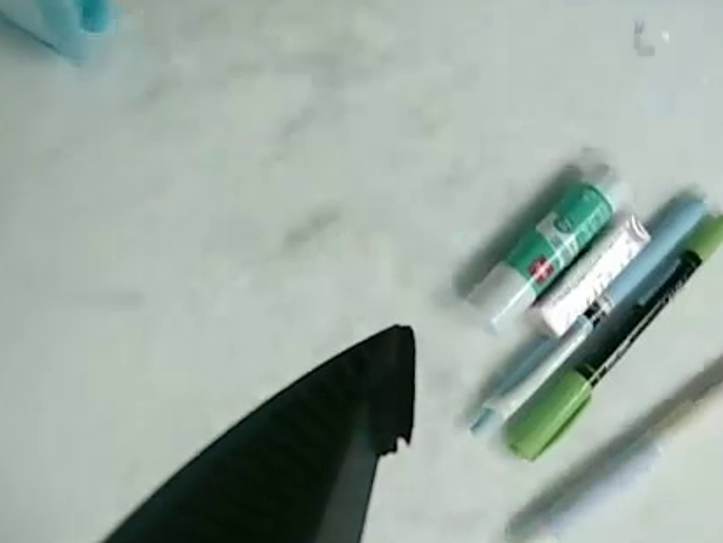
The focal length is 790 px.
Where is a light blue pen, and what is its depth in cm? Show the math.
Position in the image: (683, 214)
Opposite edges: (484, 432), (704, 201)
Size in pixels = √((704 - 484)² + (432 - 201)²) = 319 px
Physical size ≈ 14.0 cm
Depth = focal length × physical size / size in pixels = 790 × 14.0 / 319 = 34.7 cm
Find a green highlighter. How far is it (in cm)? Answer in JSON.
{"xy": [562, 398], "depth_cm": 31.6}
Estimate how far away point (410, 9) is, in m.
0.31
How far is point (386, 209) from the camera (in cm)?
30.6
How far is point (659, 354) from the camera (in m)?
0.35
